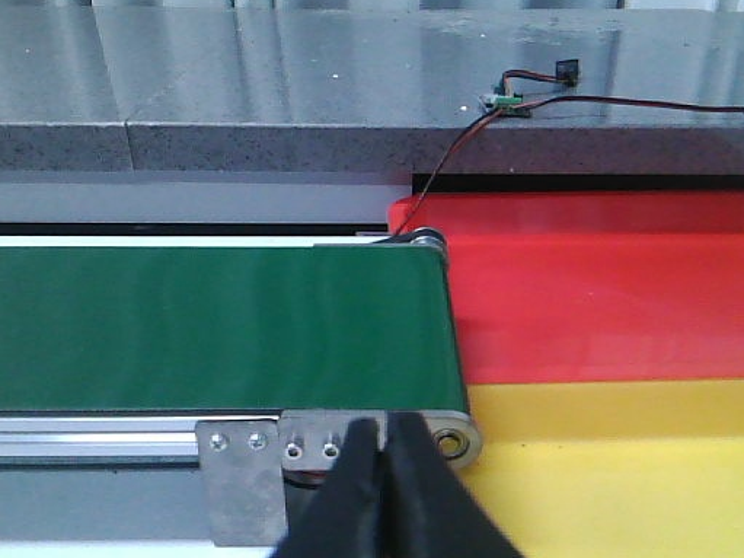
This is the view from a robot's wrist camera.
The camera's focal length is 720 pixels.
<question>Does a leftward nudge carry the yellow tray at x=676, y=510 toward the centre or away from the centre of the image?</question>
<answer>toward the centre</answer>
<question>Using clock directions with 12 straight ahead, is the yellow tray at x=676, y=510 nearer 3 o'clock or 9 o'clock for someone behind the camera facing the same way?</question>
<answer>3 o'clock</answer>
